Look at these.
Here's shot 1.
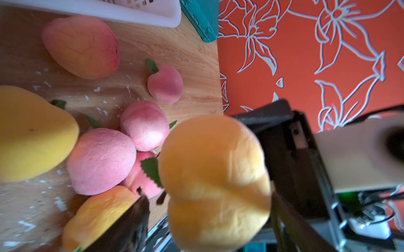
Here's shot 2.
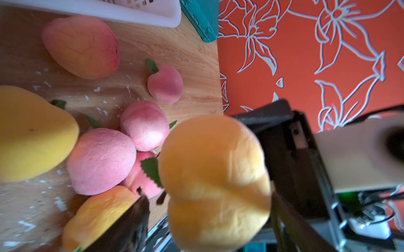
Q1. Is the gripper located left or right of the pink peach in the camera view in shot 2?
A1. Right

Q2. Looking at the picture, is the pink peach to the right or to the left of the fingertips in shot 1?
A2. Left

